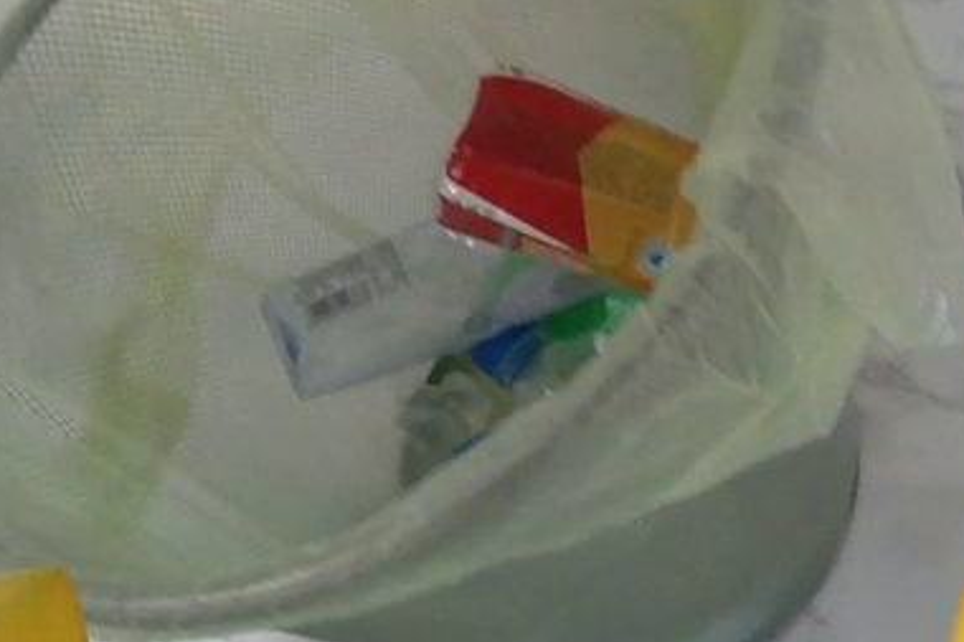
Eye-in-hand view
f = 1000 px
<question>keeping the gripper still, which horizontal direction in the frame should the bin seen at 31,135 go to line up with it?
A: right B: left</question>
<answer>A</answer>
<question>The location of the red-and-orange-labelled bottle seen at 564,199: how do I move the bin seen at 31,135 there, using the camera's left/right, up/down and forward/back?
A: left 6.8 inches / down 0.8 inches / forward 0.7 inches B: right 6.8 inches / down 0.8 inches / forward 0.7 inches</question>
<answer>B</answer>
